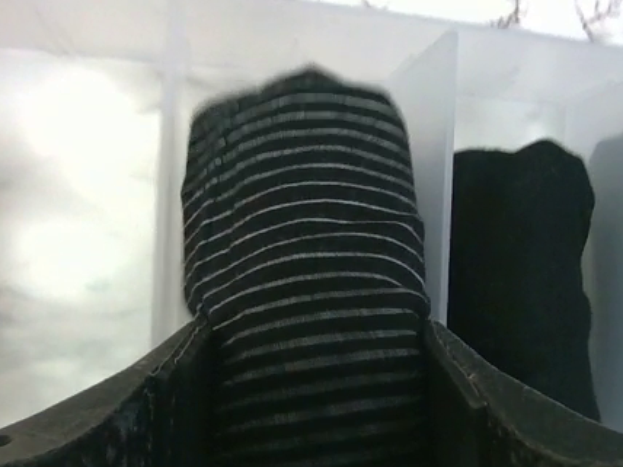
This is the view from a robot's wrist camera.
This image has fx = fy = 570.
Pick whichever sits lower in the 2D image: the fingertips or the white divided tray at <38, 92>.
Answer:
the fingertips
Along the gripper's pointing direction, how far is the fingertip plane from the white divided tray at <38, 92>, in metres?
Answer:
approximately 0.076 metres
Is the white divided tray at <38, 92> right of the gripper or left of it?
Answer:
left
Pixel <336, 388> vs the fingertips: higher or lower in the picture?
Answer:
lower
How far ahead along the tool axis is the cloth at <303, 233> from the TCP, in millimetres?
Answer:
approximately 9 millimetres
